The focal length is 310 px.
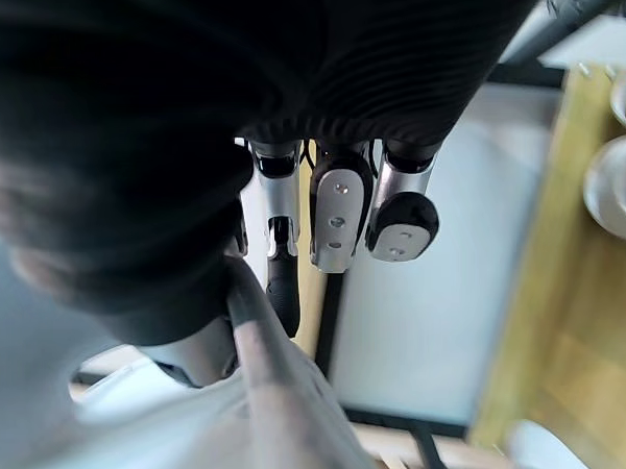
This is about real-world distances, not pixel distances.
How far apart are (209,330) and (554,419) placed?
0.144 m

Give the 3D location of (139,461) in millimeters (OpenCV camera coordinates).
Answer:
(-53, 70, 93)

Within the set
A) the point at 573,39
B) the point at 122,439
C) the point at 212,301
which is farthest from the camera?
the point at 573,39

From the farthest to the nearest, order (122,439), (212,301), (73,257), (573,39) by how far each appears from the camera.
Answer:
(573,39) > (122,439) > (212,301) > (73,257)

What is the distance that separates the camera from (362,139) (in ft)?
0.264

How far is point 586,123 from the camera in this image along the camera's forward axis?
18.5 cm

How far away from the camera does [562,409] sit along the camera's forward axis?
12.5cm

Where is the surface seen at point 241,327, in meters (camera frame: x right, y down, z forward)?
(-0.017, 0.022, 0.074)

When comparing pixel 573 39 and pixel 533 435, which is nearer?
pixel 533 435

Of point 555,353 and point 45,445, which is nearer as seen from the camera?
point 45,445

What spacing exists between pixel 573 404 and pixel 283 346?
126mm

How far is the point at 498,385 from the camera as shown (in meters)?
0.138

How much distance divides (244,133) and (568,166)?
203 millimetres

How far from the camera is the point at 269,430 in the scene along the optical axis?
5.9 cm

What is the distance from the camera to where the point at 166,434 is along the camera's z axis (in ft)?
0.311

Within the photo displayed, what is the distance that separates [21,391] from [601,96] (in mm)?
298

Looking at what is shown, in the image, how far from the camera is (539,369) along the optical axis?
134 mm

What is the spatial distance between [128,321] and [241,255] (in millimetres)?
38

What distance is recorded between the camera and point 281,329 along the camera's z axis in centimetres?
7.7

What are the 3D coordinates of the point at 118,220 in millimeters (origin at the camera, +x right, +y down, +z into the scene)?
(-29, -2, 47)

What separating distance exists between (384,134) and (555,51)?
203 mm

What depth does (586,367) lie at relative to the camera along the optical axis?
12.1 centimetres

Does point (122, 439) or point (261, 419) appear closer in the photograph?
point (261, 419)
